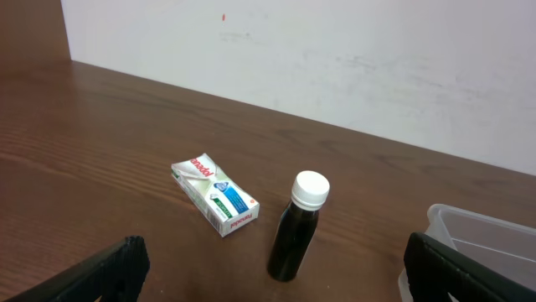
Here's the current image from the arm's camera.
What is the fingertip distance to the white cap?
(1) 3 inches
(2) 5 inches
2
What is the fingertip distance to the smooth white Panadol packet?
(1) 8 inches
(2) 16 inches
1
